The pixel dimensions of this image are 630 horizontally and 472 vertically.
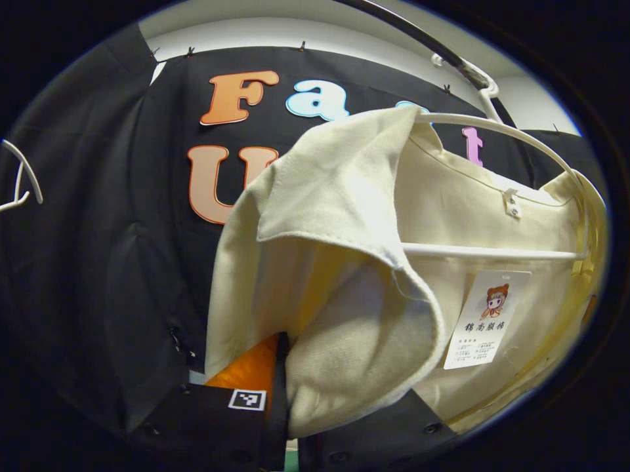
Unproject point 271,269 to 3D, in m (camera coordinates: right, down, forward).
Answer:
(-0.023, 0.020, 0.110)

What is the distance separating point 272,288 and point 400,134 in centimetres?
12.1

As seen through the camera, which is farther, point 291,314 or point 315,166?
point 291,314

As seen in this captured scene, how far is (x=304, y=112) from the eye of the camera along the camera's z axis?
68.8cm

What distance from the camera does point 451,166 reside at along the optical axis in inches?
4.72

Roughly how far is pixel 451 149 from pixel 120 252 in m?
1.54

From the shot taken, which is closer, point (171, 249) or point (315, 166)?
point (315, 166)

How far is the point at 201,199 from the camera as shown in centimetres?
71.0

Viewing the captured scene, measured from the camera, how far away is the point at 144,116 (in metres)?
0.54

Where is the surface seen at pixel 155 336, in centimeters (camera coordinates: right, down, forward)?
(-72.1, 53.5, 64.7)

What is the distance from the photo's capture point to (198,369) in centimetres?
87.8

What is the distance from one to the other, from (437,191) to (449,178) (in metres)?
0.02

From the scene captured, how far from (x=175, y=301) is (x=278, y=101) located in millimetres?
1150

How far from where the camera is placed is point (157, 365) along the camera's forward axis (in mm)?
586

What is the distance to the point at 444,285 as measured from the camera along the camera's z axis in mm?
115

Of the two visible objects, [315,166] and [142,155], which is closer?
[315,166]

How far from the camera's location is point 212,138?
65.6 centimetres
